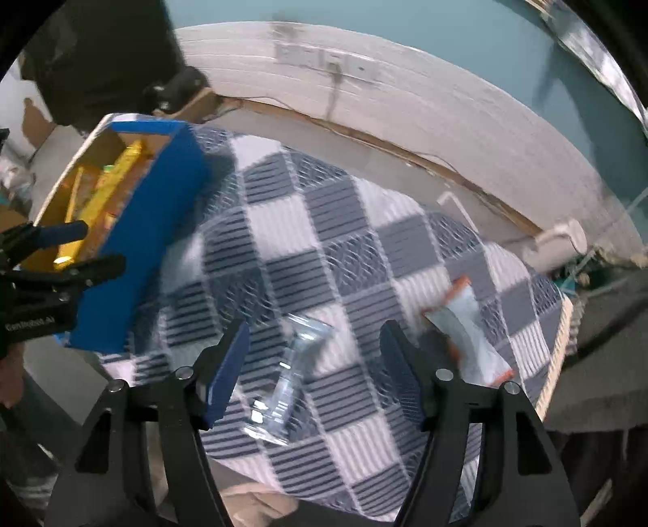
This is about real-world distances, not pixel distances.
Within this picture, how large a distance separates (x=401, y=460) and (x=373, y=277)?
0.245 m

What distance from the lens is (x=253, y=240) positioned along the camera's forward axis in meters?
0.304

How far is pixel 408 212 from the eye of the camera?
31.0 centimetres

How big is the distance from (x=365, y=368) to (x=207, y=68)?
118.5 centimetres

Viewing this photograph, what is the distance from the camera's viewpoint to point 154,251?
28.5 centimetres

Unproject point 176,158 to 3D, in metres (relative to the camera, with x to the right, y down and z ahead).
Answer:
(-0.173, -0.132, 0.263)

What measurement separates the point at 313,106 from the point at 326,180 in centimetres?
66.3

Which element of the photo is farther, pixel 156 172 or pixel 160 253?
pixel 160 253

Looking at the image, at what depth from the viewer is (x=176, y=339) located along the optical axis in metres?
0.261

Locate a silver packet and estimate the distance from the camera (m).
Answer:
[291, 373], 0.242 m

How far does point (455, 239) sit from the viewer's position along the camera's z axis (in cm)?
30.0

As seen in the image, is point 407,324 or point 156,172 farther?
point 407,324

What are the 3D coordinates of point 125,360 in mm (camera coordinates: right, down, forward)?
(-258, 134, 252)

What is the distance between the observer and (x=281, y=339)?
0.923 feet

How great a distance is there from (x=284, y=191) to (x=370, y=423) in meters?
0.314

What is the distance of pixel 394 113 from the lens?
2.195 ft

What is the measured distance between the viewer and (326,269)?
0.306 metres

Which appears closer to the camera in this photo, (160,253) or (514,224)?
(160,253)
